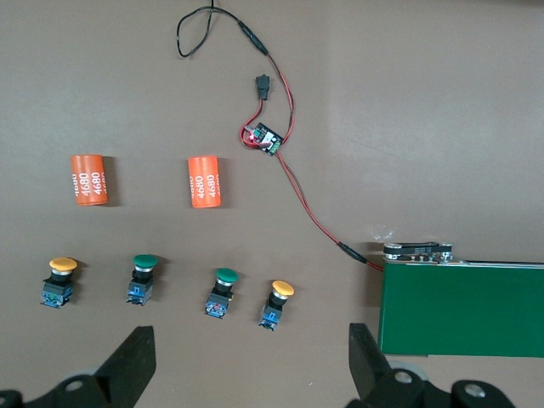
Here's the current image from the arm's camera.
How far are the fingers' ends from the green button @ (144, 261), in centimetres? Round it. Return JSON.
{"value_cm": 43}
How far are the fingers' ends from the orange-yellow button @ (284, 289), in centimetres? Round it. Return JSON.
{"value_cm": 39}
